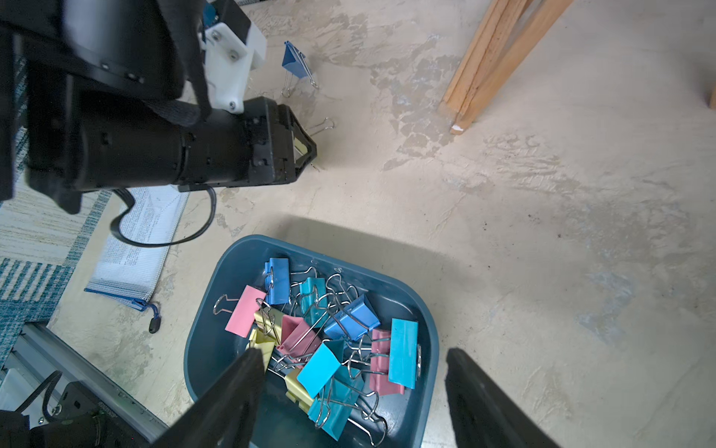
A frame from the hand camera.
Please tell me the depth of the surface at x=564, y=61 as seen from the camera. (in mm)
About 288 mm.

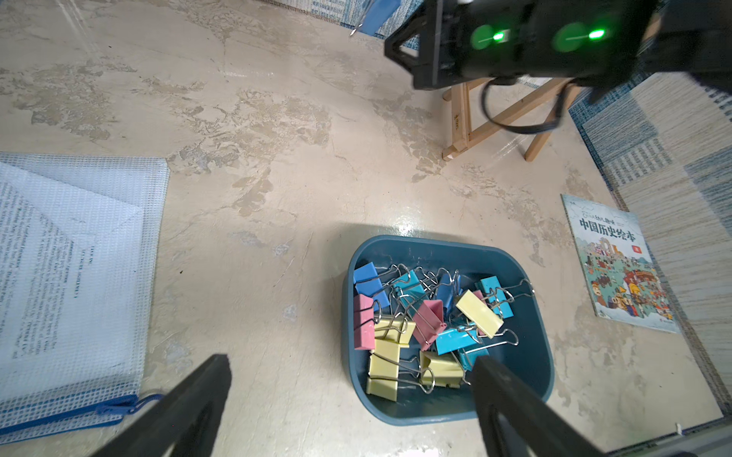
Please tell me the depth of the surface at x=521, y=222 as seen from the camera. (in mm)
About 451 mm.

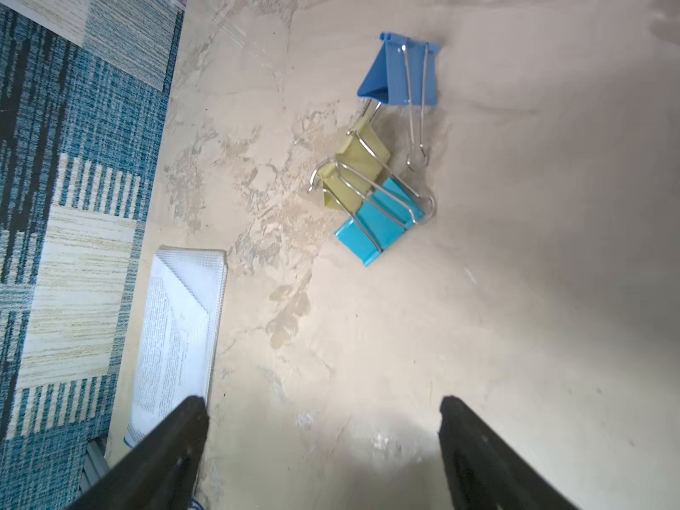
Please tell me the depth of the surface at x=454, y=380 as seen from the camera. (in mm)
About 172 mm.

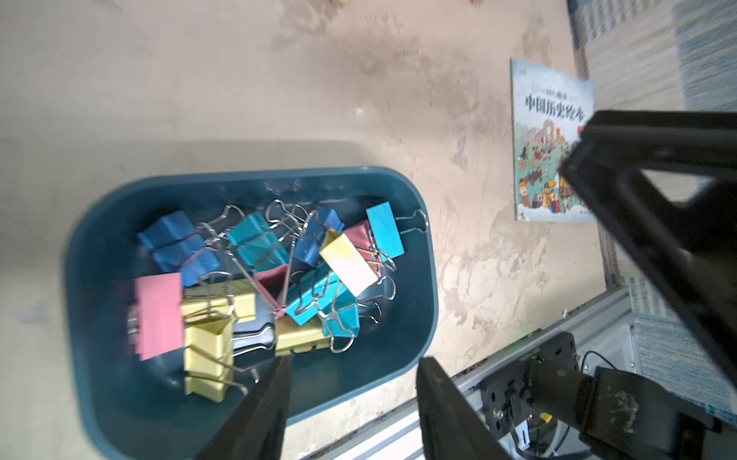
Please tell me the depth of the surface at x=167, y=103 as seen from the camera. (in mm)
About 204 mm.

